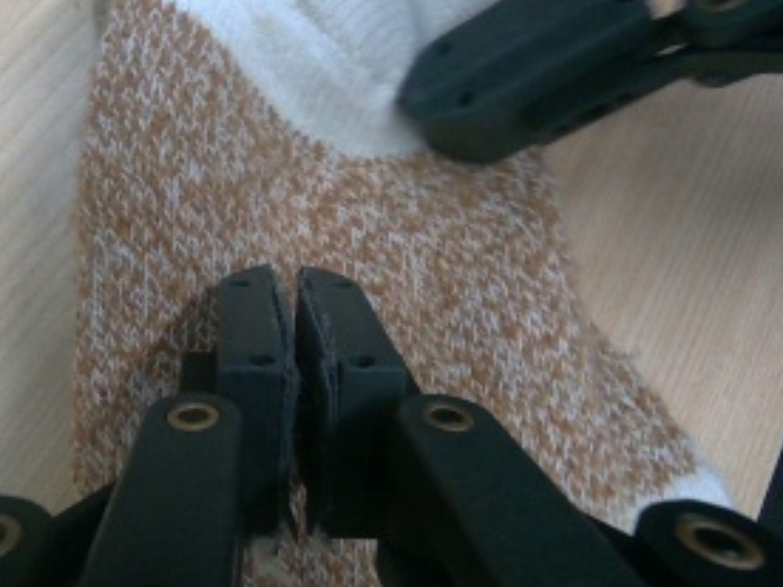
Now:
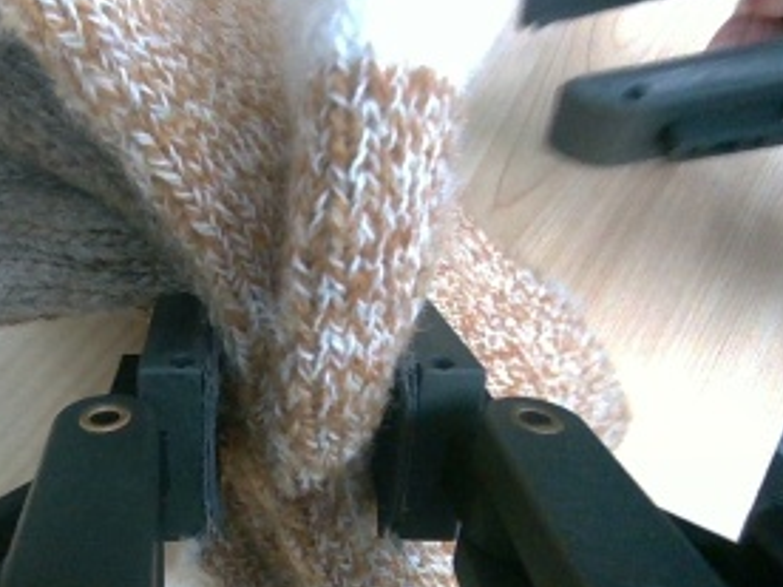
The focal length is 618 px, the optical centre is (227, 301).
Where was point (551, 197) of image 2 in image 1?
hidden
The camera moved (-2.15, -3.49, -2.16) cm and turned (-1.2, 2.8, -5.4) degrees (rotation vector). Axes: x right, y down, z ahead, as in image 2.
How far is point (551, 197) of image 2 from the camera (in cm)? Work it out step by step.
Match in image 1: hidden, so can't triangulate
Depth by eye ≈ 21.6 cm
